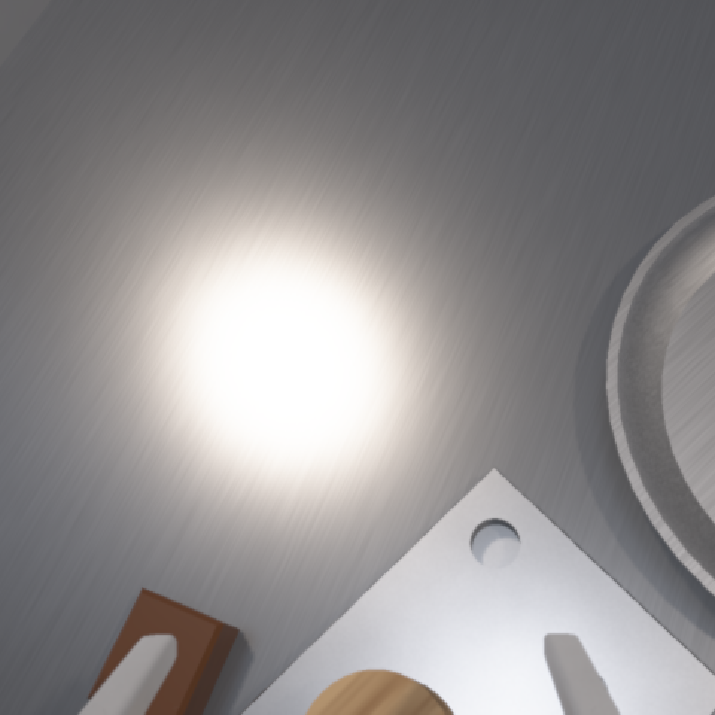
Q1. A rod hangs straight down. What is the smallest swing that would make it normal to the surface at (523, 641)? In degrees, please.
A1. 0 deg

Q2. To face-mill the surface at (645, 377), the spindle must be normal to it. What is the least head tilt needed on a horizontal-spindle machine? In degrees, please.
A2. 62 deg

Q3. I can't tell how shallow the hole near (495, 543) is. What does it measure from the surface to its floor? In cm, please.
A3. 0.8 cm

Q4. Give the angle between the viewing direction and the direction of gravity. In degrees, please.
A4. 28 deg

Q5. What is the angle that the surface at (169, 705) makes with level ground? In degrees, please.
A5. 0 deg

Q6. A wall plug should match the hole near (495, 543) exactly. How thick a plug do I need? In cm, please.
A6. 1.5 cm

